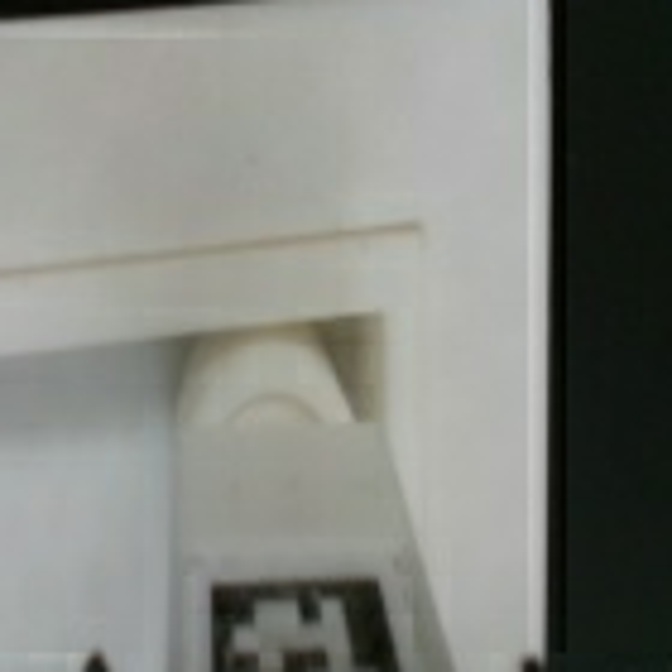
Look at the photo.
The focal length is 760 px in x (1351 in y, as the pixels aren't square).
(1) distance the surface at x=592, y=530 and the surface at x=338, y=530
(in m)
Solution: 0.088
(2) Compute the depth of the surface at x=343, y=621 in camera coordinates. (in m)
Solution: 0.085
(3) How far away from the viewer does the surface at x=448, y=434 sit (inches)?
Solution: 4.9
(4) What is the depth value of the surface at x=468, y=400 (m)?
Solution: 0.125
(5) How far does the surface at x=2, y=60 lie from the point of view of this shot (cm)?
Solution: 10.6
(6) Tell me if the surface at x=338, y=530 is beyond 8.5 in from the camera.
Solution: Nope
